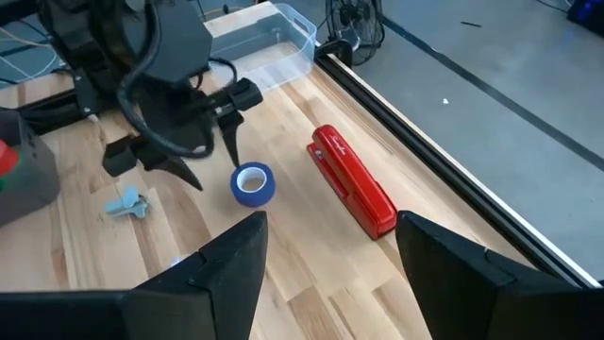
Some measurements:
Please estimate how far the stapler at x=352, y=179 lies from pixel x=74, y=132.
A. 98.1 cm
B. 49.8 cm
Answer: B
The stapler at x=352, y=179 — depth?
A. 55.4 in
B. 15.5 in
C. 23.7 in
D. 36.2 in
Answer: B
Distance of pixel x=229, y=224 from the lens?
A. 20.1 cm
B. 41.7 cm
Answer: B
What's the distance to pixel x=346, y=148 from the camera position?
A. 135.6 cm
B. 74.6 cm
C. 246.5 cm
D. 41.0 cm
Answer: D
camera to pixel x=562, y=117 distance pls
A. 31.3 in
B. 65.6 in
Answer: B
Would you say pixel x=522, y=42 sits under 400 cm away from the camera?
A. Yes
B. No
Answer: A
